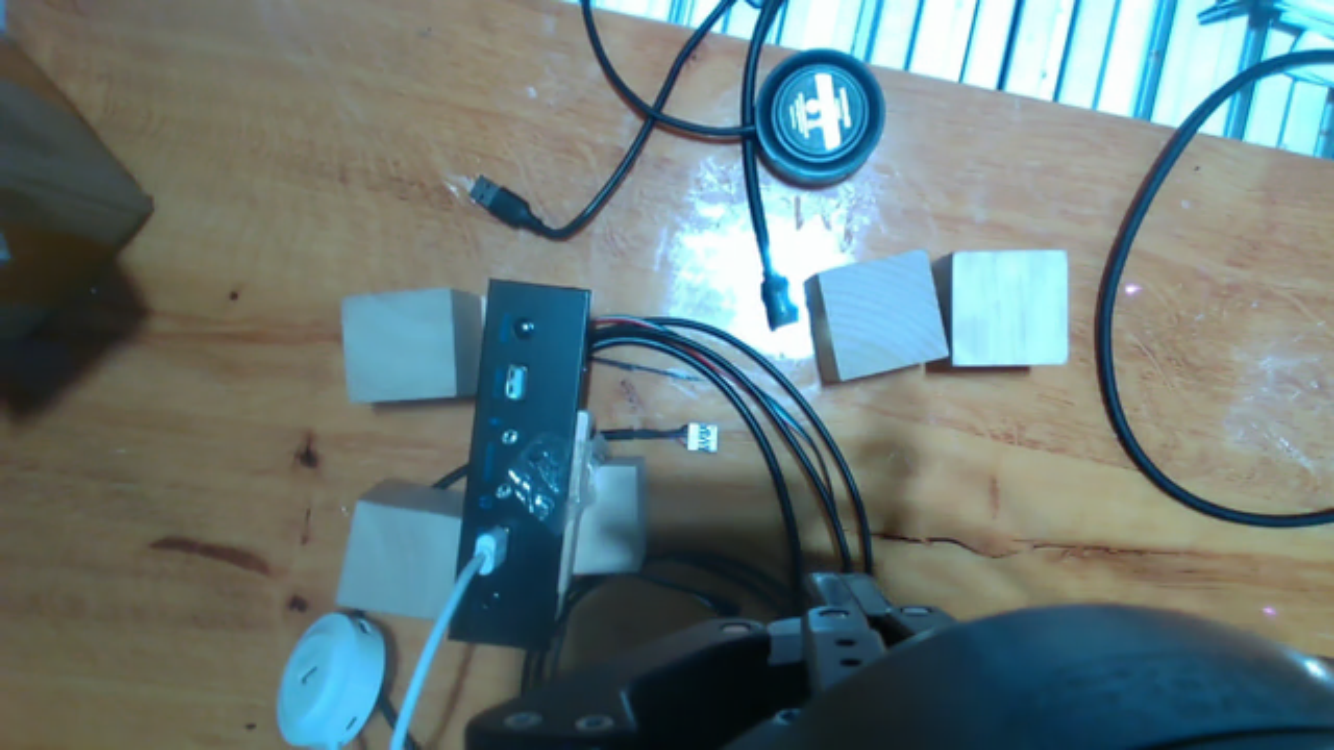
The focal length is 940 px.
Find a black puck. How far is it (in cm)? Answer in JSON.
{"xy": [822, 101], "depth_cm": 43.5}
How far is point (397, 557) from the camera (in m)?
0.408
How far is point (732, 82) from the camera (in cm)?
45.8
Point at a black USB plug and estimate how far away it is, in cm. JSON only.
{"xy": [492, 196], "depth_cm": 45.4}
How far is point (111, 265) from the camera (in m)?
0.467
